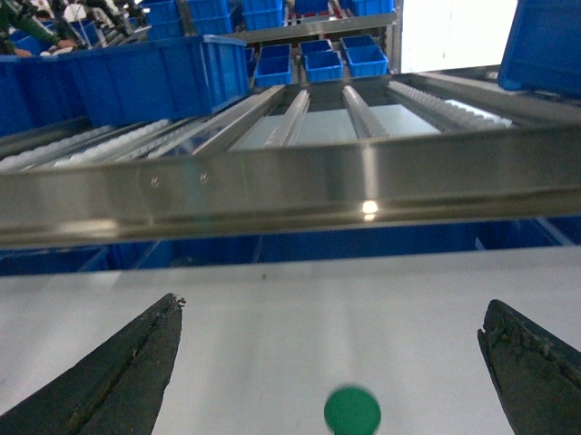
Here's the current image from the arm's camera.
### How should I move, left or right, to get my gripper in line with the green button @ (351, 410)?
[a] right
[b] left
a

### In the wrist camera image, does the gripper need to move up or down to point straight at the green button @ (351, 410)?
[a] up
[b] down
b

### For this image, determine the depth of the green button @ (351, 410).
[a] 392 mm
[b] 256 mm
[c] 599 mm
b

